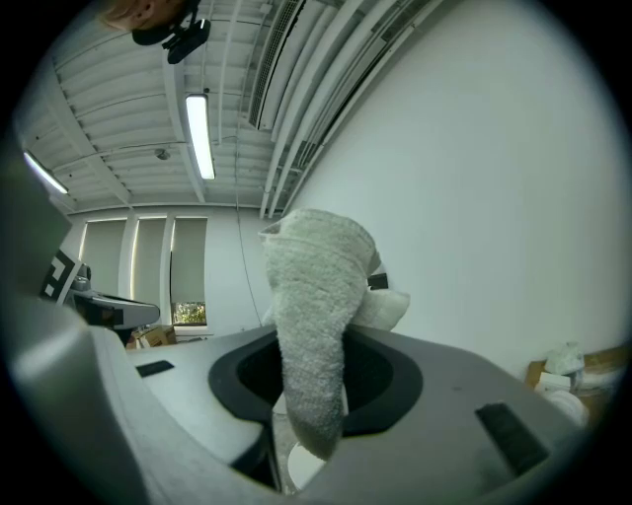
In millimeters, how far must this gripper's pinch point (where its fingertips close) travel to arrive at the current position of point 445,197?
828

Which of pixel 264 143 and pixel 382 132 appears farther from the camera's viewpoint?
pixel 264 143

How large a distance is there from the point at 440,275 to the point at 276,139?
6.194 ft

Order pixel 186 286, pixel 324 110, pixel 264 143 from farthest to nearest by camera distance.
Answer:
pixel 186 286, pixel 264 143, pixel 324 110

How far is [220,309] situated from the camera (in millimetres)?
2244

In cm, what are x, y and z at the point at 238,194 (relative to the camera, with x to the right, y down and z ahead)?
(-155.9, -102.3, 270.6)

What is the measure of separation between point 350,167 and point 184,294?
323.6cm

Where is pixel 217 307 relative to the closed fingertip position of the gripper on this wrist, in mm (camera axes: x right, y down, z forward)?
(-1726, 1033, 2125)

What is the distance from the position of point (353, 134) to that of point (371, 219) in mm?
838

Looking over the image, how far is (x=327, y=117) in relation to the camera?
4.143 ft

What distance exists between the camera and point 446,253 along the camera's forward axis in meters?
0.57

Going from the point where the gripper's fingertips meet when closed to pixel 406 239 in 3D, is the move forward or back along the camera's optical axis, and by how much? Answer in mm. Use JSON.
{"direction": "forward", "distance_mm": 667}

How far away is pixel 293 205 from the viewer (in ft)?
8.61

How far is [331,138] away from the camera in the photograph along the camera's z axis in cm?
147.8

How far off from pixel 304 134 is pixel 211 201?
226.2cm

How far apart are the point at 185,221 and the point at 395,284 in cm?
357.2

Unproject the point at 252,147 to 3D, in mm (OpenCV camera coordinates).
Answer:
(-890, -1372, 1761)

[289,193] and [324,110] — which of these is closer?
[324,110]

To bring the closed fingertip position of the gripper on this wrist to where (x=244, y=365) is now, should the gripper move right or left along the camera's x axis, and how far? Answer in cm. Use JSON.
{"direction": "left", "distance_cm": 2.3}

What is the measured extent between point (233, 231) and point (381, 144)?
284.9cm

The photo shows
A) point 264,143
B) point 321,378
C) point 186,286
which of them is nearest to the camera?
point 321,378

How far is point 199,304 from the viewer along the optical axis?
216.7 centimetres

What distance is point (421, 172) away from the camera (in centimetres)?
66.4

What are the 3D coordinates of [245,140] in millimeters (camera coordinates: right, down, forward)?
(-939, -1398, 1623)

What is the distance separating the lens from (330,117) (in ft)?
4.16

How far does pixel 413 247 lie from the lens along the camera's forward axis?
2.415 ft

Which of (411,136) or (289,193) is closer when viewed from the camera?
(411,136)
